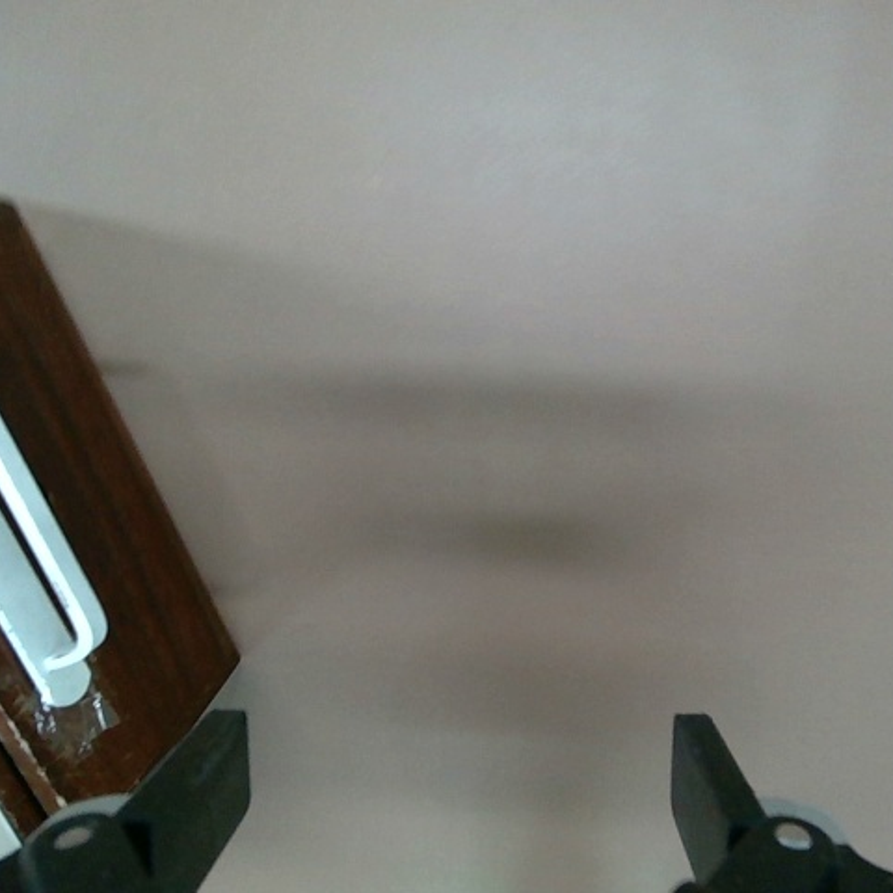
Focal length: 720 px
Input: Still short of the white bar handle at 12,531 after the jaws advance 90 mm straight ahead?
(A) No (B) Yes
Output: B
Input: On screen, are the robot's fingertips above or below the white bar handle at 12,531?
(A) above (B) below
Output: B
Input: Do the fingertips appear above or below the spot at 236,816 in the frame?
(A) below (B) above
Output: B
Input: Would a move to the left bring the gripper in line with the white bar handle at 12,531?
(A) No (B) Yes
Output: B
